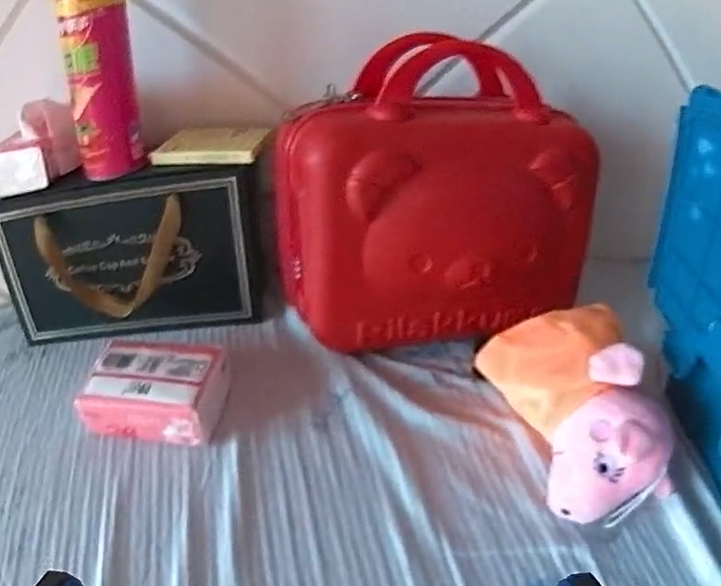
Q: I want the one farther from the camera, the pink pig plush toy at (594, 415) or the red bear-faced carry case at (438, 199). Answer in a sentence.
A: The red bear-faced carry case, it's more distant.
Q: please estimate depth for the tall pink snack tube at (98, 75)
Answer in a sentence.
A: It's roughly 441 millimetres from the lens.
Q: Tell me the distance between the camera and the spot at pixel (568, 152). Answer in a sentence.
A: Its depth is about 466 millimetres.
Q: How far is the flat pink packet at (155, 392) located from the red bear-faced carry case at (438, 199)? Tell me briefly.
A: Roughly 270 millimetres.
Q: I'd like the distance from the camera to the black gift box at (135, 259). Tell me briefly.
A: Maybe 529 millimetres.
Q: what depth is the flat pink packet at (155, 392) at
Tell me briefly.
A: 421 millimetres from the camera.
